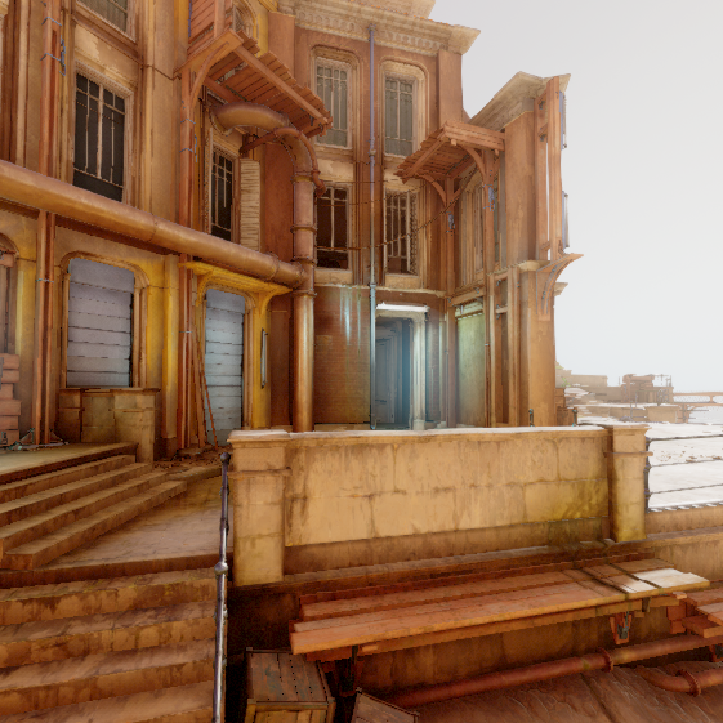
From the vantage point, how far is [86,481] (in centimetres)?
530

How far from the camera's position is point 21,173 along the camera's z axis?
586 centimetres

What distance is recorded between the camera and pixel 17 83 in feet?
22.6

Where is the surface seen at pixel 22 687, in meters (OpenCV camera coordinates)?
(-2.48, 2.38, 2.84)

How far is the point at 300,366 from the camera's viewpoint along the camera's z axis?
11044 millimetres

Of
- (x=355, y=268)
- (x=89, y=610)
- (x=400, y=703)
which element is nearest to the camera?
(x=89, y=610)

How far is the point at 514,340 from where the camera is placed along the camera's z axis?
10295mm

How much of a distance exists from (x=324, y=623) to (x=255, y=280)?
8098 mm

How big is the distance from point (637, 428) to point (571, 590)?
2.31 m

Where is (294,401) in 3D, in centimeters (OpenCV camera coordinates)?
(-183, 109, 1108)

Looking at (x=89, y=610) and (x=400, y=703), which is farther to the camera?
(x=400, y=703)

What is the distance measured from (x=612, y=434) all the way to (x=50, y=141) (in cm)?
1004

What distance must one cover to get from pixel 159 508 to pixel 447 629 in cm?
398

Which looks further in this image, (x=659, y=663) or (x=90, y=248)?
(x=90, y=248)

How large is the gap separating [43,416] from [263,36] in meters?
11.6

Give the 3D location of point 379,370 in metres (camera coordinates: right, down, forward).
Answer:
(0.67, 0.37, 16.05)

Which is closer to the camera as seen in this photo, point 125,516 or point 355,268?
point 125,516

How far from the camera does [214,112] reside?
10243mm

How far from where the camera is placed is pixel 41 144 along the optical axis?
6.93 metres

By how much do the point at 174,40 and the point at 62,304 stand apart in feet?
21.8

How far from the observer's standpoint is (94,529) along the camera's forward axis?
4.42 m

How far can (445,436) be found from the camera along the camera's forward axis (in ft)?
15.9

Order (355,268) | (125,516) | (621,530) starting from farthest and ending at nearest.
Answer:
(355,268)
(621,530)
(125,516)
